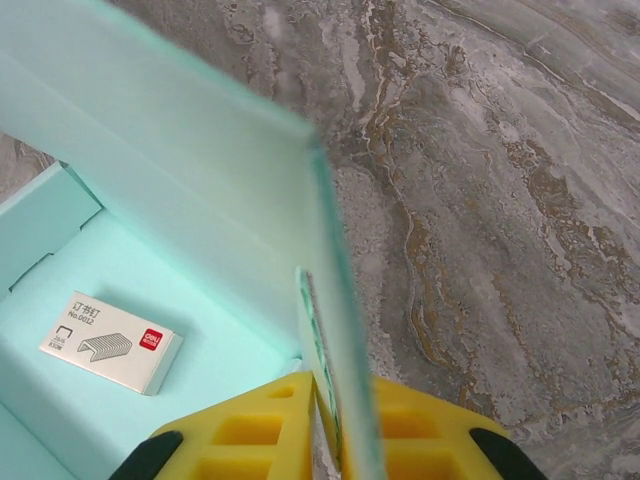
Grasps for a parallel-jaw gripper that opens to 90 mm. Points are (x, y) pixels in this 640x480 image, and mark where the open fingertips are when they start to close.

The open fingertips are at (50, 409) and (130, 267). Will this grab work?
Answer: Yes

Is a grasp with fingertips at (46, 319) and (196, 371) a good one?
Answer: Yes

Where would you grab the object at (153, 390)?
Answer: [[89, 398], [147, 296]]

